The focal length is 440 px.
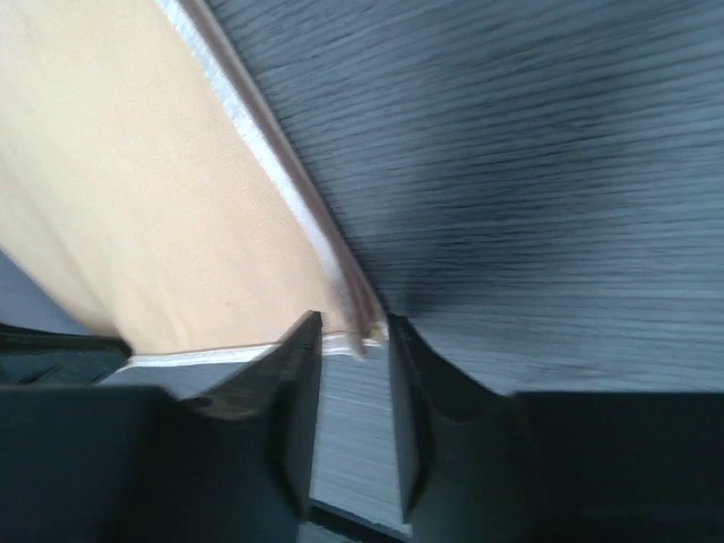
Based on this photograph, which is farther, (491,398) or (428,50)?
(428,50)

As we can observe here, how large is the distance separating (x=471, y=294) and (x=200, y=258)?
0.121 metres

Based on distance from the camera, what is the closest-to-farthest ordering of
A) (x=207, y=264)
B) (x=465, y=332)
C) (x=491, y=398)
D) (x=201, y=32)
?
(x=491, y=398), (x=201, y=32), (x=465, y=332), (x=207, y=264)

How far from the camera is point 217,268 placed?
0.194 meters

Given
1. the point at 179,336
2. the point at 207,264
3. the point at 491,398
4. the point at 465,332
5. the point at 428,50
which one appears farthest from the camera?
the point at 179,336

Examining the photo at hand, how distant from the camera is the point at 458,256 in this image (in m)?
0.130

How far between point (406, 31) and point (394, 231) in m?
0.055

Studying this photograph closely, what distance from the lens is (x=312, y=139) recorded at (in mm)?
131

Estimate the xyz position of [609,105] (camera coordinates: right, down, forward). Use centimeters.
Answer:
(5.1, -3.4, 9.1)

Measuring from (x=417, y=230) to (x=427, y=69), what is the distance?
0.147 ft

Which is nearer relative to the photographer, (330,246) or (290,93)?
(290,93)

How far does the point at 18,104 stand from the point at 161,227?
0.085m

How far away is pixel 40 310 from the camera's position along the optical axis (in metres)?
0.359

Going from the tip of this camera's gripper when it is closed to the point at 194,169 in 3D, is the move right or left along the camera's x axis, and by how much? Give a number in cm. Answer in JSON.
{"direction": "left", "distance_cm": 6.0}

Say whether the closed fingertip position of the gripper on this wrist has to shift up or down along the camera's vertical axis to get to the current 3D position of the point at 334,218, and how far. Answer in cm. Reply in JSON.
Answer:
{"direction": "up", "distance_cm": 3.5}

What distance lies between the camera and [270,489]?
0.064m

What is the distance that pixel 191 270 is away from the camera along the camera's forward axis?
8.05 inches

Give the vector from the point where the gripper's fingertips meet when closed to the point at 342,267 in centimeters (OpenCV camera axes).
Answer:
(-0.4, -1.9, -0.1)

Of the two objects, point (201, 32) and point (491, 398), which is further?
point (201, 32)

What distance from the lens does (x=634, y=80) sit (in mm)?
86

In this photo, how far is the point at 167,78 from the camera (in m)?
0.144

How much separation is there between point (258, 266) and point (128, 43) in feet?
0.288

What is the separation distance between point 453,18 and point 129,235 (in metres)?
0.183

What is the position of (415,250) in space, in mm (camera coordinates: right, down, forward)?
(16, -6, 136)

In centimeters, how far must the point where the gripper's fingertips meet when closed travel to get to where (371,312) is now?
1.1

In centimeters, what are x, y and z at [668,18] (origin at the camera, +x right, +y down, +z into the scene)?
(5.5, -4.5, 7.9)

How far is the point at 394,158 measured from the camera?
12.2cm
